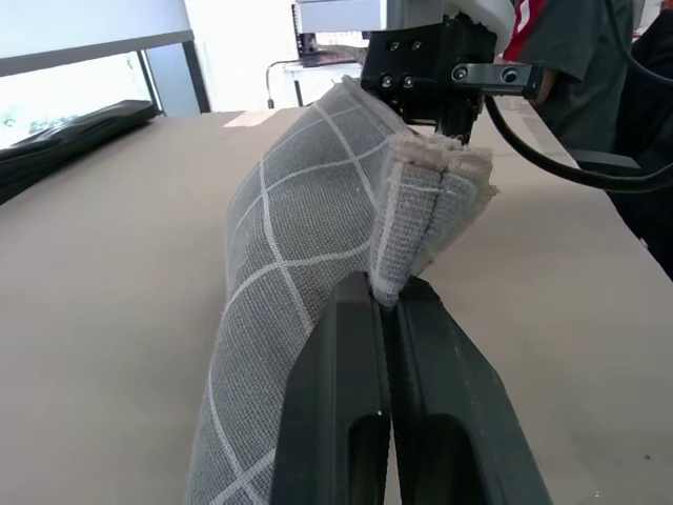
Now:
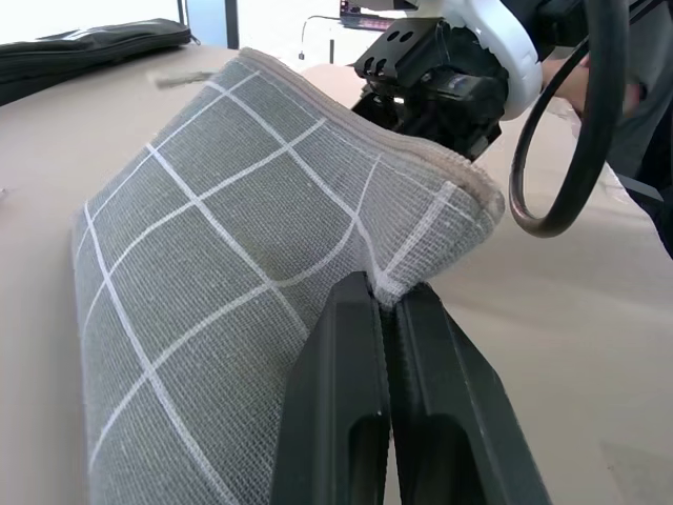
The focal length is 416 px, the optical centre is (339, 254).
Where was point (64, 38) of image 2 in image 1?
[35, 140]
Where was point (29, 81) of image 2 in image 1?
[8, 187]
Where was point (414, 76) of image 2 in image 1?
moved
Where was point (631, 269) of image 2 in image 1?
[596, 249]
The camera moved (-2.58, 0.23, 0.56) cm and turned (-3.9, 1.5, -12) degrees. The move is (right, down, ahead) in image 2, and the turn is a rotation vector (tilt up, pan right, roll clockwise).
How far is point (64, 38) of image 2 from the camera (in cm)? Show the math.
In image 1: (35, 140)
Lens distortion: too large to triangulate
Estimated depth ≈ 46.0 cm
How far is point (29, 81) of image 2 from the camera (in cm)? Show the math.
In image 1: (8, 187)
Lens distortion: too large to triangulate
Estimated depth ≈ 41.6 cm
